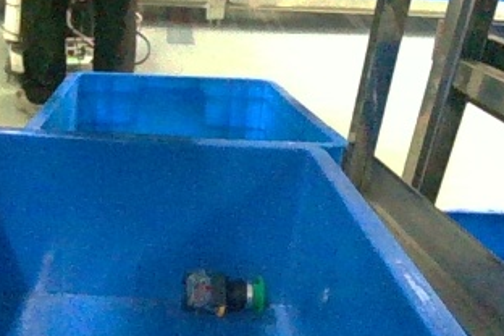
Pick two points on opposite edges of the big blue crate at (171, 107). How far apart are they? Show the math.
Actual size: about 34.1 cm
Edge pixels: (52, 95), (323, 123)
Apparent size = sqrt((323 - 52)^2 + (123 - 95)^2) = 272 px
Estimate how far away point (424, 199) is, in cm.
86.6
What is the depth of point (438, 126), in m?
1.00
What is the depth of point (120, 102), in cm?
101.7
